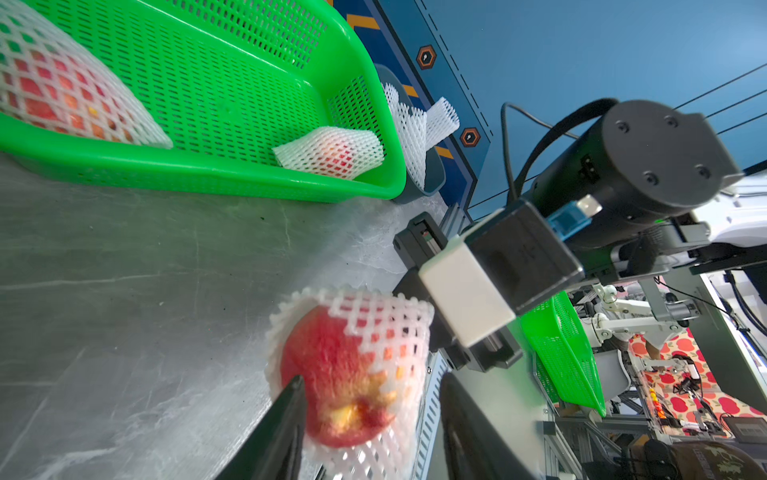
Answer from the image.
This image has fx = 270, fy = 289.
<question>how far r the fingers from the round apple near (331, 365)
Answer in meters. Digits only.</question>
<answer>0.018</answer>
